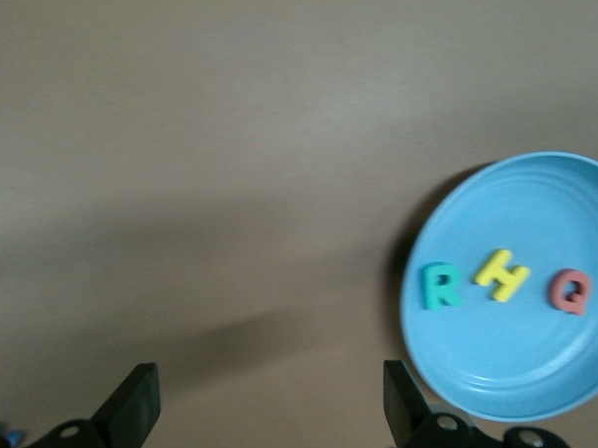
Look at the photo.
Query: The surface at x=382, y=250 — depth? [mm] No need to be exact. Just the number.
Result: 273
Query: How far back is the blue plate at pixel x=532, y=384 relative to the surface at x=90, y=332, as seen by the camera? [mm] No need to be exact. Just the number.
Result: 41
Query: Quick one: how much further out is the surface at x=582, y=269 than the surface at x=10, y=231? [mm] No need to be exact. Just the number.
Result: 55
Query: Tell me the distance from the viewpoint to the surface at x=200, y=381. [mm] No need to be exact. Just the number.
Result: 268
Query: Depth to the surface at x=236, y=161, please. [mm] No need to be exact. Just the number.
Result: 251
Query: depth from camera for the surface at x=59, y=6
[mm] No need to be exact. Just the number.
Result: 225
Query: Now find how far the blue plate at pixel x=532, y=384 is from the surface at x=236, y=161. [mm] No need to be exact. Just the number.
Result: 281
